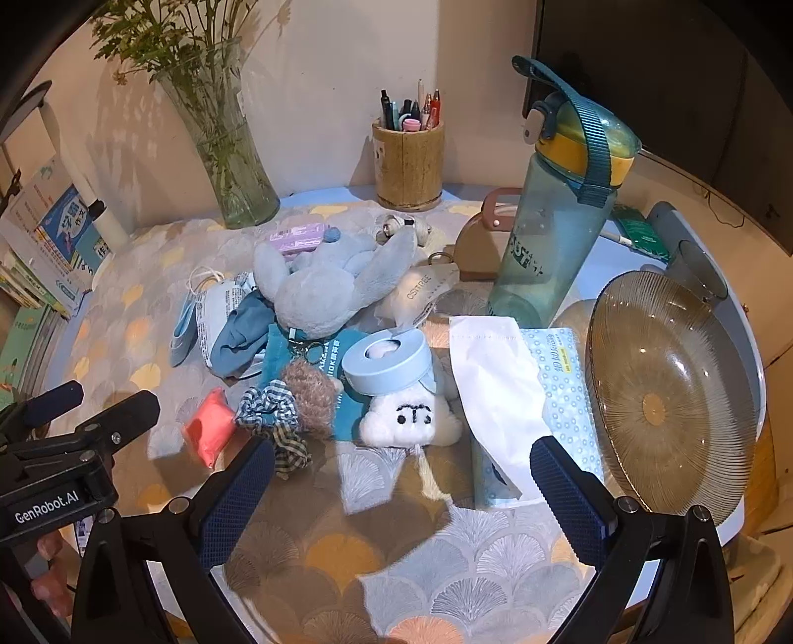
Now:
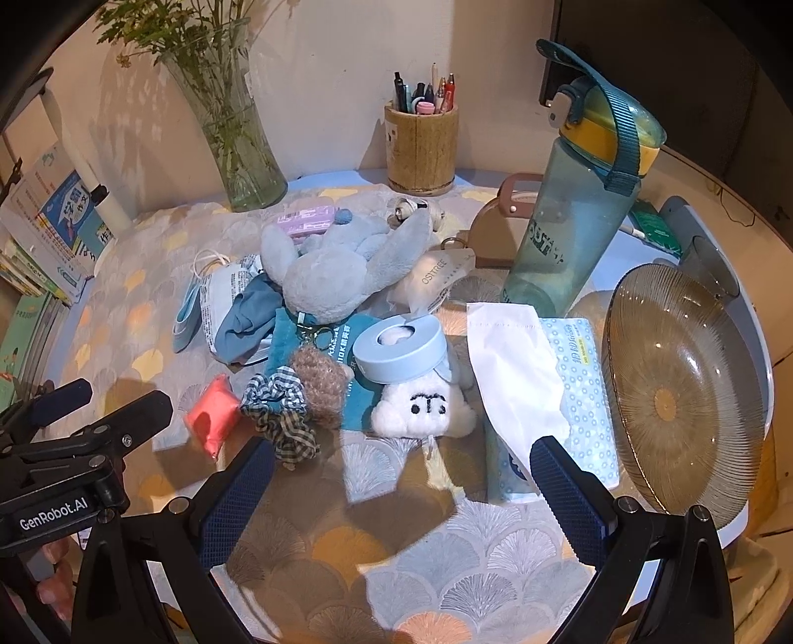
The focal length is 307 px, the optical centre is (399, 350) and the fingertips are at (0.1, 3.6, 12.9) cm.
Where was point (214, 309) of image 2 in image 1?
[209, 325]
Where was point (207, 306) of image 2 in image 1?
[202, 322]
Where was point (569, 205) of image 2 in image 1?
[551, 217]
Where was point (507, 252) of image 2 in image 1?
[491, 265]
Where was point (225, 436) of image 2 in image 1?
[221, 447]
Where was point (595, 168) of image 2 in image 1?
[569, 181]
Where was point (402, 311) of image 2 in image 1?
[389, 325]
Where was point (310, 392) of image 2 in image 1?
[301, 404]
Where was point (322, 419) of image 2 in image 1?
[312, 430]
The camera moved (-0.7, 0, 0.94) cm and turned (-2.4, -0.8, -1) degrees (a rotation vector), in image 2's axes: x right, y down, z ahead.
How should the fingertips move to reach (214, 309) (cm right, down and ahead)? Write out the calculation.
In image 1: (209, 325)
Lens distortion: too large to triangulate
Depth by eye ≈ 23.0 cm
Right of the camera ≈ -16.1 cm
Down from the camera ≈ -3.6 cm
Offset = (right, down, depth) - fingertips = (-16.1, -3.6, 23.0) - (0.1, 3.6, 12.9) = (-16.2, -7.2, 10.1) cm
Would the fingertips close on that exact spot? no
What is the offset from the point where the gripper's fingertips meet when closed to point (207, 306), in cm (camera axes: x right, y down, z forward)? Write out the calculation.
In image 1: (202, 322)
Lens distortion: too large to triangulate
Depth by eye ≈ 23.2 cm
Right of the camera ≈ -17.1 cm
Down from the camera ≈ -4.0 cm
Offset = (right, down, depth) - fingertips = (-17.1, -4.0, 23.2) - (0.1, 3.6, 12.9) = (-17.2, -7.6, 10.3) cm
Would the fingertips close on that exact spot? no
